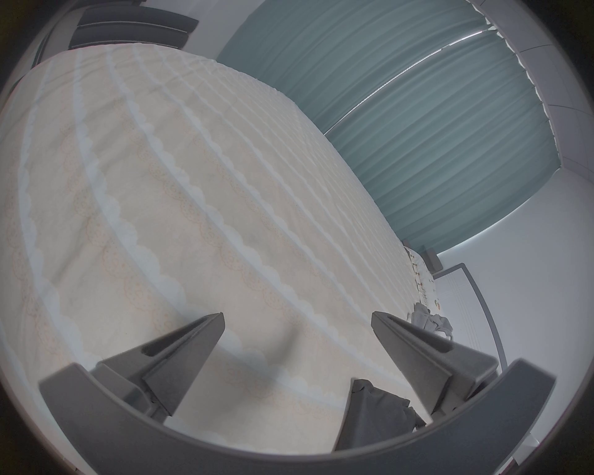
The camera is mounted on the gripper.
For the point at 398,178 and the point at 273,280, how much farther from the camera is the first?
approximately 109.3 centimetres

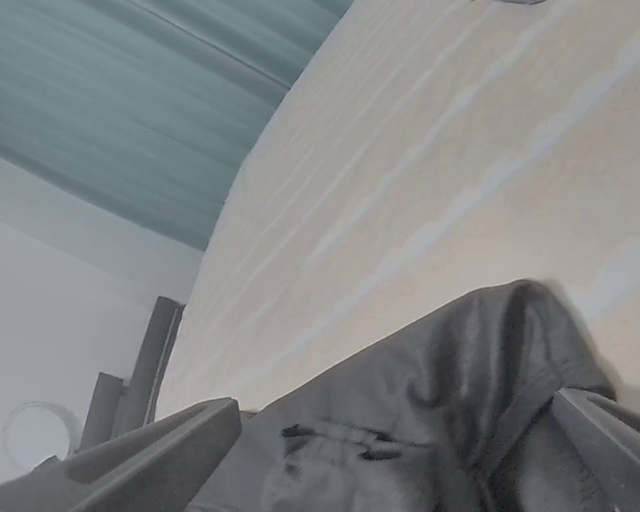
For the point at 201,157 and the point at 205,312, how much farther from the camera is the first?
approximately 123.6 centimetres

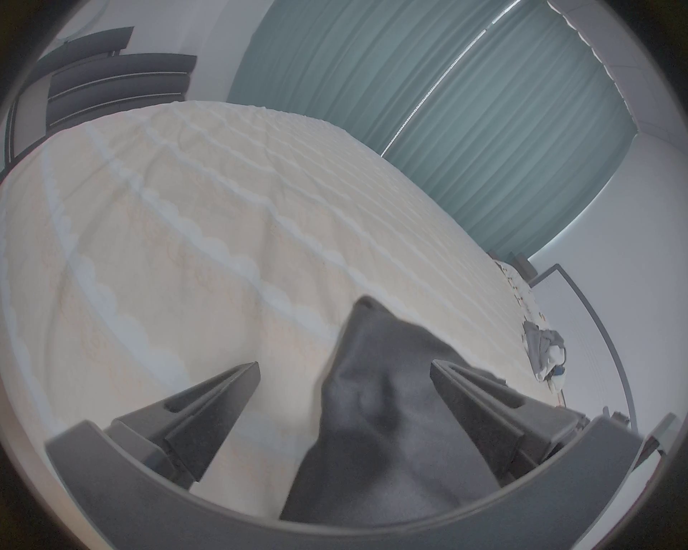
For the point at 392,340 and the point at 332,373, how much farther from the camera is the first?
approximately 3.6 centimetres

